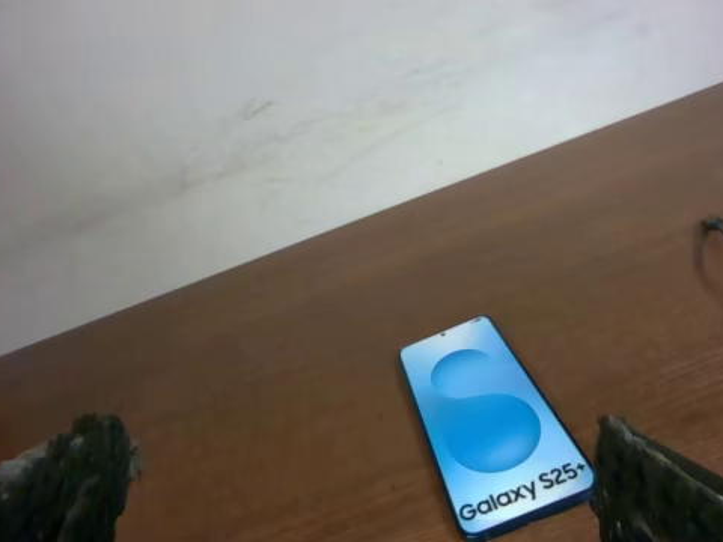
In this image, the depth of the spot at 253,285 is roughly 58.5 centimeters.
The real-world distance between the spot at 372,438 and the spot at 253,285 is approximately 30.9 centimeters.
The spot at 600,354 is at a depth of 31.2 centimeters.
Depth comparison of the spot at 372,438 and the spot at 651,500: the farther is the spot at 372,438.
